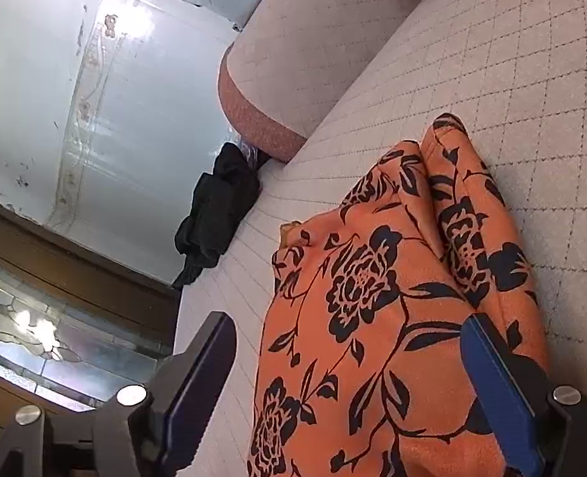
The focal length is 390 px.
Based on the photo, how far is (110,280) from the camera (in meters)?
1.321

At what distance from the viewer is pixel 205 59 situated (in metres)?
0.912

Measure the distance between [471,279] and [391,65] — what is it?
37.4cm

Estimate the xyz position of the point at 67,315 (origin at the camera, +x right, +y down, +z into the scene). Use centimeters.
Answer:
(-77.3, 26.8, 115.1)

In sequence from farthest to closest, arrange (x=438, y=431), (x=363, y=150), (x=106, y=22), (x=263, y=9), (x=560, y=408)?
1. (x=106, y=22)
2. (x=263, y=9)
3. (x=363, y=150)
4. (x=438, y=431)
5. (x=560, y=408)

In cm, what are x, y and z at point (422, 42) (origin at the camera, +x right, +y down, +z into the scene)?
(14.7, -23.0, 40.1)

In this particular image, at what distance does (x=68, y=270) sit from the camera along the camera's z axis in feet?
4.079

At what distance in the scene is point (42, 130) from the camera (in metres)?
1.077

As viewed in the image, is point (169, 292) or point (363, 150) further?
point (169, 292)

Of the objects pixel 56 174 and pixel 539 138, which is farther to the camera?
pixel 56 174

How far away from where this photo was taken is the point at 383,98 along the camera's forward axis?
43.8cm

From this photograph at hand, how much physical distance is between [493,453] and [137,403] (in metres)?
0.107

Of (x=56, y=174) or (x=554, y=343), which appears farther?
(x=56, y=174)

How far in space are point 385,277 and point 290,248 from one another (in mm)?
181

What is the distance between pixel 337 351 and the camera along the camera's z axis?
21.3cm

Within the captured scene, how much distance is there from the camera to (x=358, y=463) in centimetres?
15.7

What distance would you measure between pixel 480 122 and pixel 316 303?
0.184m

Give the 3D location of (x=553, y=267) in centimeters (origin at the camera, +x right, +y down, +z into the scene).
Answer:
(12.9, 1.7, 16.6)

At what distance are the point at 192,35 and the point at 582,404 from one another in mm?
1019

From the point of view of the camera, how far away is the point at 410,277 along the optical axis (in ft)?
0.602

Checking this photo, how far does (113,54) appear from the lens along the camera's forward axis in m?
0.903

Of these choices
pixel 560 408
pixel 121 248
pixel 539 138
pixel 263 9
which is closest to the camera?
pixel 560 408

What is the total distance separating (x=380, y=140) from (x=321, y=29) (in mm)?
295
